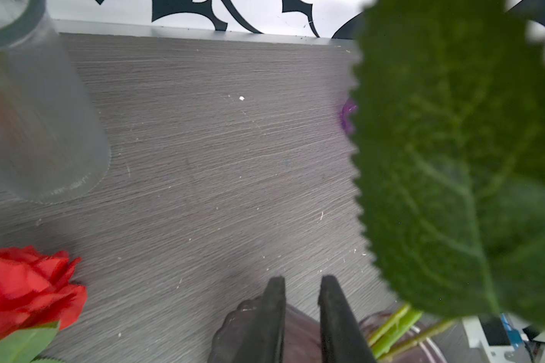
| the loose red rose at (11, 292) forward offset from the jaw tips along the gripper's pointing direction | 5.8 cm |
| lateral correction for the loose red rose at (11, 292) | left |
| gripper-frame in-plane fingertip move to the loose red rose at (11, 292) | left by 20.0 cm; down by 7.7 cm |
